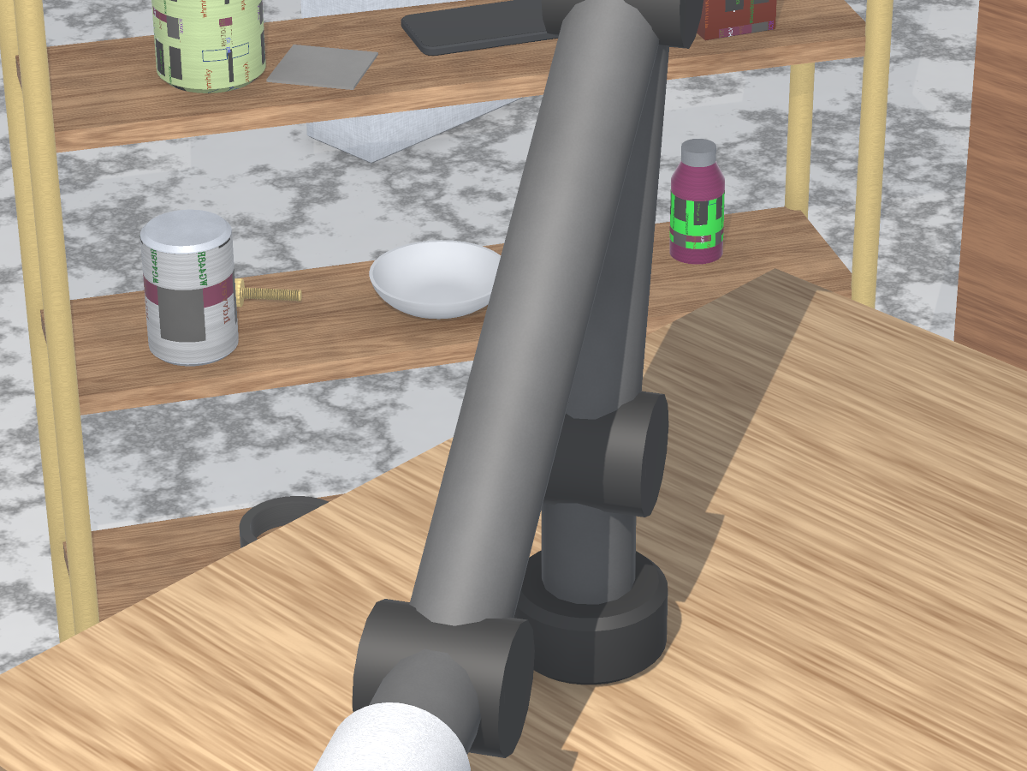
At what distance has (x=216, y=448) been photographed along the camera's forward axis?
10.690ft

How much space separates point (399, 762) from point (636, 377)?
27.3 centimetres

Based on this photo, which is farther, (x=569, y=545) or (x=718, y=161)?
(x=718, y=161)

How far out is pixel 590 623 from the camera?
50.29 inches

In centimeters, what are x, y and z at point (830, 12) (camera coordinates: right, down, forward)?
(26.3, -31.0, 246.6)

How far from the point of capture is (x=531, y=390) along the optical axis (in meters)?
1.158

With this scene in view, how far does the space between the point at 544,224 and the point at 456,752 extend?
0.227 m

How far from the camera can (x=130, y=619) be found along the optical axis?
4.402 feet

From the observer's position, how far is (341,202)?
3787 mm

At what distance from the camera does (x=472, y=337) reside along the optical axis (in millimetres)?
2469

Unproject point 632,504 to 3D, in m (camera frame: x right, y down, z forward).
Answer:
(0.050, 0.050, 1.250)

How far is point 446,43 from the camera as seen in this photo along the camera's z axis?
2395 millimetres

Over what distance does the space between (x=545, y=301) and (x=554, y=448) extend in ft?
0.190

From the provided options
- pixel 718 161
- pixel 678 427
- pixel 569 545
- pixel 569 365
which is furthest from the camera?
pixel 718 161

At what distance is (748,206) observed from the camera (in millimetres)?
3770

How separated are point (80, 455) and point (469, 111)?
1.663 meters

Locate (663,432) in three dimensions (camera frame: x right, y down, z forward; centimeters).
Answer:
(6.5, 2.0, 127.8)

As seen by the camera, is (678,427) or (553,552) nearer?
(553,552)

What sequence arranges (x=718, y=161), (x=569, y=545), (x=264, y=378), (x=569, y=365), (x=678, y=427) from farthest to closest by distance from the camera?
(x=718, y=161) > (x=264, y=378) > (x=678, y=427) > (x=569, y=545) > (x=569, y=365)

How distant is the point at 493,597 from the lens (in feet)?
3.736

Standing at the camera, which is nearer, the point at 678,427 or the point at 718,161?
the point at 678,427

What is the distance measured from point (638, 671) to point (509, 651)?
0.185 metres

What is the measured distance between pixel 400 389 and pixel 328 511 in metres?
1.949
